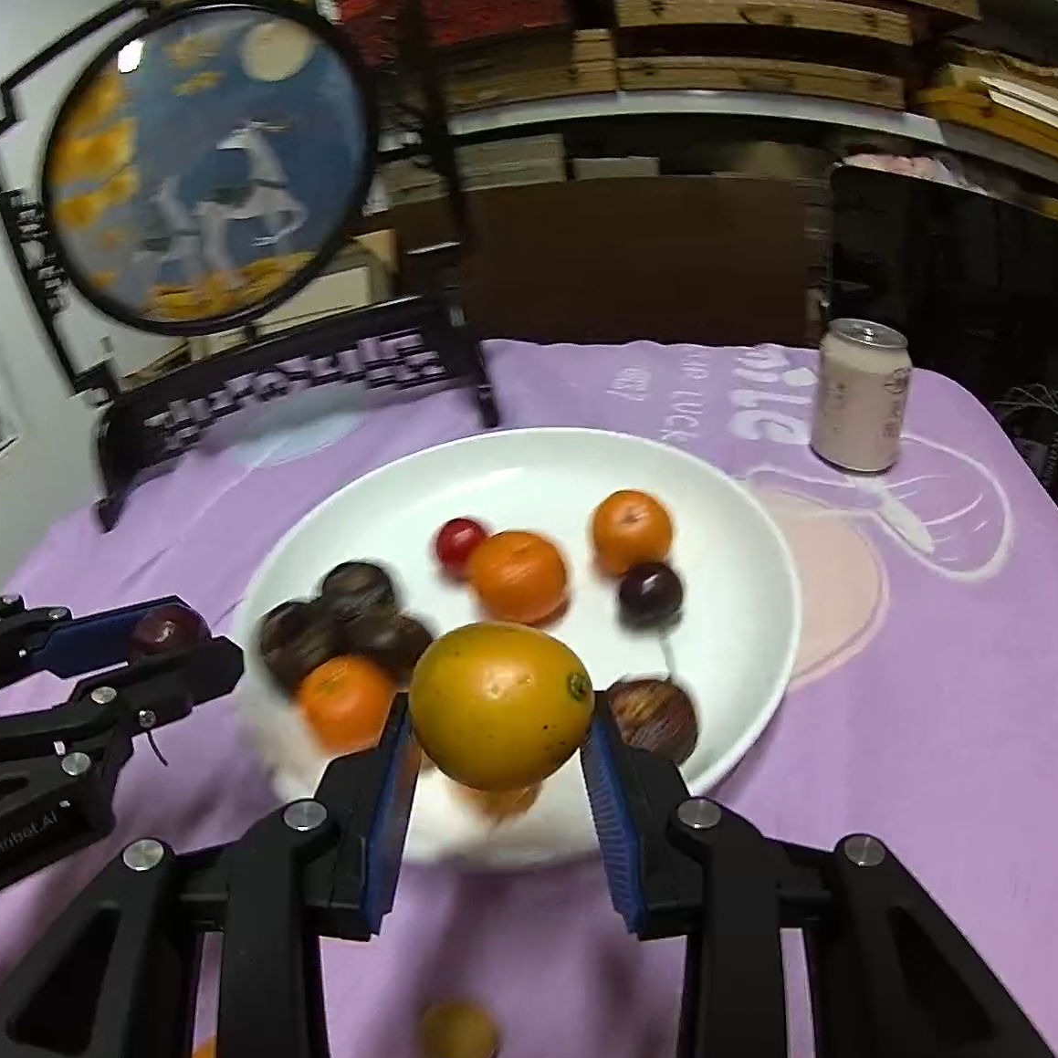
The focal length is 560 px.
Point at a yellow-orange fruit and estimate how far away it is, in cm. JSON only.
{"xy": [501, 707], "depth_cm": 9.8}
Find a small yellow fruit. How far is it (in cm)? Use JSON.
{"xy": [458, 1035], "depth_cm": 12.1}
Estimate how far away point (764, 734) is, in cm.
19.7
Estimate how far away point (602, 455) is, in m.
0.32
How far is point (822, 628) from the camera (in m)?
0.23
